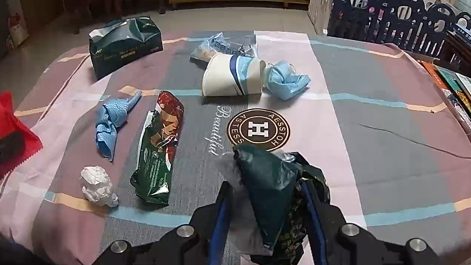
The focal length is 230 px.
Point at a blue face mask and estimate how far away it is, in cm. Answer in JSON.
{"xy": [285, 81], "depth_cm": 32.2}
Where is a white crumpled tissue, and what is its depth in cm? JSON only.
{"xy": [98, 181], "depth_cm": 18.4}
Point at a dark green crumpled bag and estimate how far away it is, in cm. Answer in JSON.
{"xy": [272, 185], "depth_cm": 9.3}
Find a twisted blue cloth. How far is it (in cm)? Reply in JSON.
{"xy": [113, 121], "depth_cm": 26.4}
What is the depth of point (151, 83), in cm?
35.2
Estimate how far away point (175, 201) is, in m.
0.220
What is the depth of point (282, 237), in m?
0.102
